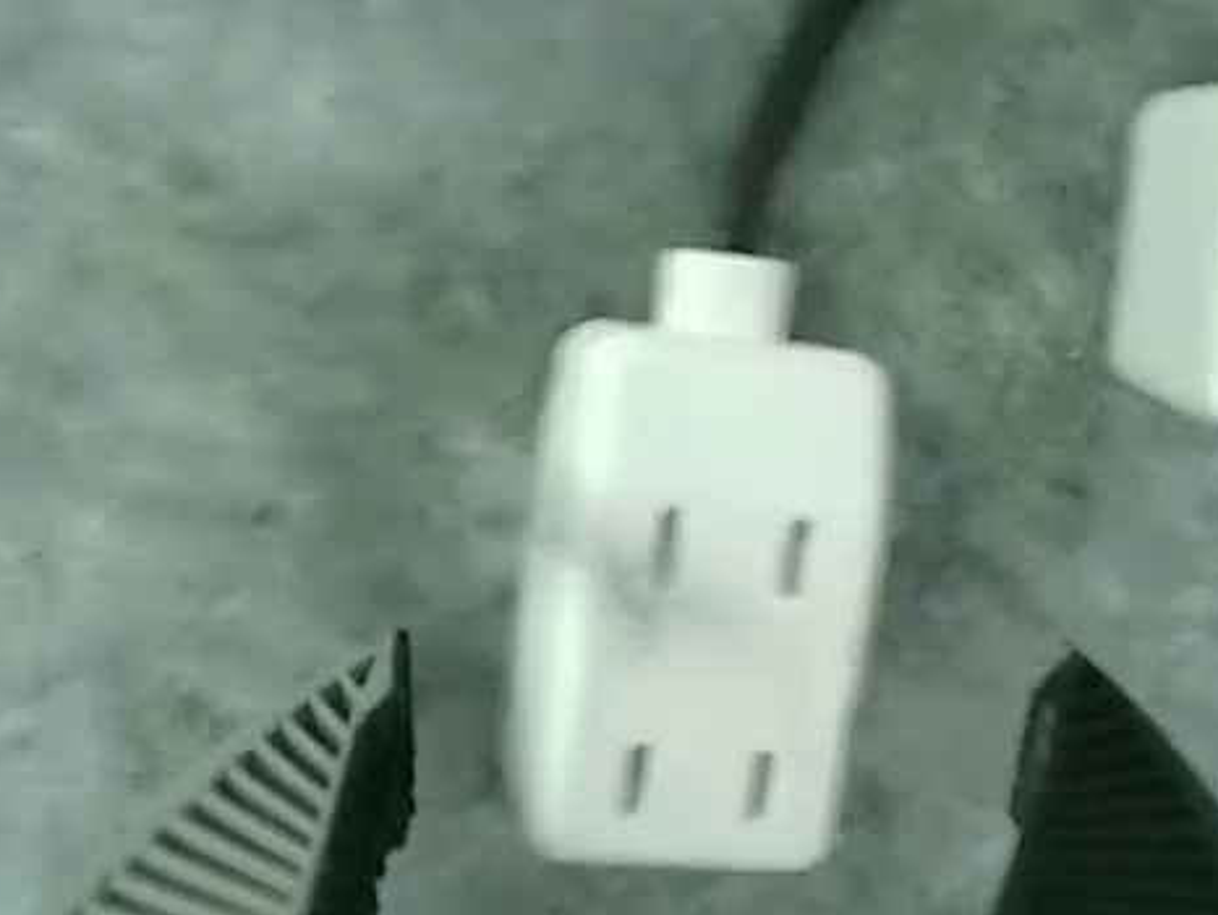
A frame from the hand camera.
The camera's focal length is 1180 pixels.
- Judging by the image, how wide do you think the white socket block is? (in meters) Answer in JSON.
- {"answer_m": 0.036}
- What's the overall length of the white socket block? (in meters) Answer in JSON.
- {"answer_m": 0.059}
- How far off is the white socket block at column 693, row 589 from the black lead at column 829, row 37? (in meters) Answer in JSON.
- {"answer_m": 0.055}
